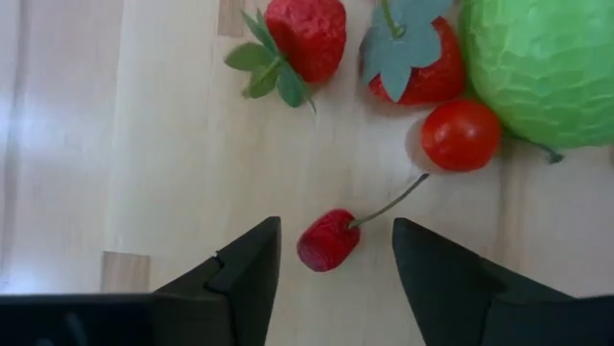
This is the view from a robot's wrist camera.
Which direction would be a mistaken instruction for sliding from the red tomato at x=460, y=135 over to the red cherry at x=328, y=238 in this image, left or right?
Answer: Right.
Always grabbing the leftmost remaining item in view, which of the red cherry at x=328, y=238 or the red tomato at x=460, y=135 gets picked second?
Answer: The red tomato.
